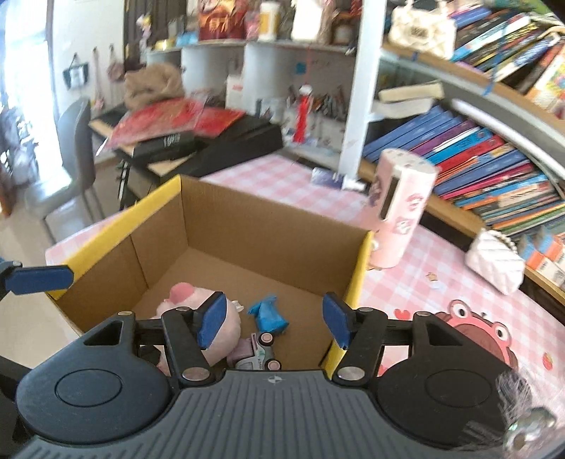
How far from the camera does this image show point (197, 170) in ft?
1.80

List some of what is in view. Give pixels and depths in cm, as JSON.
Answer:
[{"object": "small toy car", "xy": [260, 348], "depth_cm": 22.6}, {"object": "grey chair", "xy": [74, 141], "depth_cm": 98.5}, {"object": "crumpled blue packet", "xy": [268, 316], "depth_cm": 27.0}]

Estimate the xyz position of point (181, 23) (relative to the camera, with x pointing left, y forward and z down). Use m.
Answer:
(0.380, 0.777, -0.873)

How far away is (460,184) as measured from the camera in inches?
17.94

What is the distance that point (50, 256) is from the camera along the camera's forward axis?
0.33 metres

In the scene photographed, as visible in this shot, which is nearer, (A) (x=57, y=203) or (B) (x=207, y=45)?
(B) (x=207, y=45)

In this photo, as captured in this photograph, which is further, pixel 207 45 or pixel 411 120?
pixel 207 45

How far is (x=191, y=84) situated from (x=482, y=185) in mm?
1100

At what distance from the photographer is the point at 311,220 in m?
0.27

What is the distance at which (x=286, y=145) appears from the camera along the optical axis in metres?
0.72

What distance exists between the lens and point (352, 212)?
490 mm

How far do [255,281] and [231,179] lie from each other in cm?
28.2

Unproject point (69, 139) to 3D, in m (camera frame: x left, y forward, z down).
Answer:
(1.080, 1.016, -0.506)

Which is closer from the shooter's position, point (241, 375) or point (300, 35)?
point (241, 375)

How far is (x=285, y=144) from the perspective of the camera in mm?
720

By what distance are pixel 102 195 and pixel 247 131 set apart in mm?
1717

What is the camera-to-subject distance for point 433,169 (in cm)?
29.6

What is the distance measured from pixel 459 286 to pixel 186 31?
1.26m
